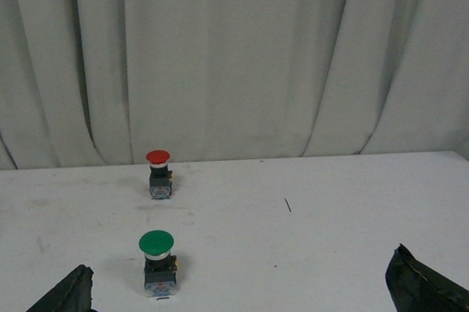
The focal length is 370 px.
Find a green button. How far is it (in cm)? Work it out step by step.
Location: (156, 243)
Edges: (139, 242), (173, 242)
Apparent span = 173 − 139 = 34 px
Physical span ≈ 3.7 cm
Distance = focal length × physical span ÷ apparent span = 370 × 3.7 ÷ 34 = 40.3 cm
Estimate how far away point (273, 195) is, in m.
0.614
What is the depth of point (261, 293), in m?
0.432
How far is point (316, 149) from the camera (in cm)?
71.6
